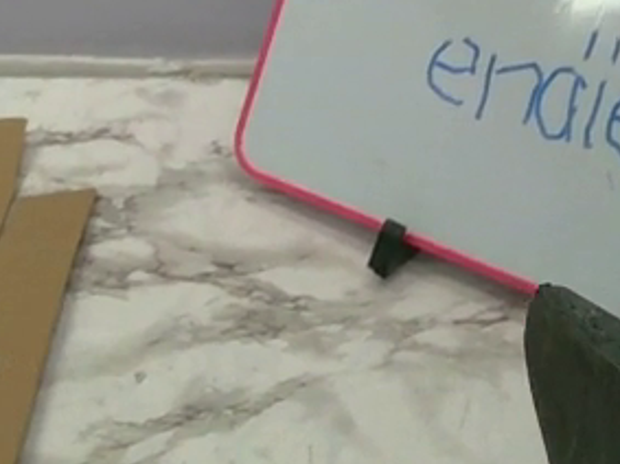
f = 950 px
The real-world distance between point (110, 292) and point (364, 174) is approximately 170 mm.
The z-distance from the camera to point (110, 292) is 577 mm.
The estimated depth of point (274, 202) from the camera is 622 mm.
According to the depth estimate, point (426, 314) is 543 mm from the camera.
